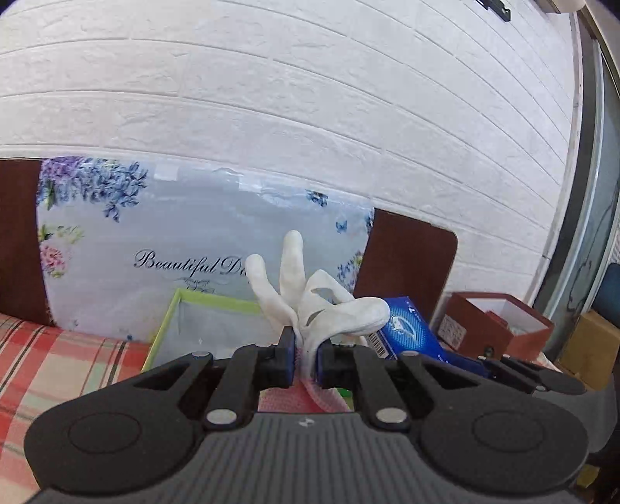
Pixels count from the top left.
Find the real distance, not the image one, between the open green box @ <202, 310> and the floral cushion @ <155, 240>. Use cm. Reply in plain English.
The 3D distance between the open green box @ <202, 310> and the floral cushion @ <155, 240> comes to 11.4 centimeters.
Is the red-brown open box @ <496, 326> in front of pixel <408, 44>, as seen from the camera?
nope
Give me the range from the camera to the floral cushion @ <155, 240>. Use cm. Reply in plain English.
The estimated depth of the floral cushion @ <155, 240> from the camera is 33.2 centimeters.
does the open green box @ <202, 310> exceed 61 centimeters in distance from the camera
nope
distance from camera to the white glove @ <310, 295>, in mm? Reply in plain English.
The z-distance from the camera to the white glove @ <310, 295> is 170 millimeters.
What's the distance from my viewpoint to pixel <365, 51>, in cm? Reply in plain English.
The distance from the camera to pixel <365, 51> is 33.6 centimeters.
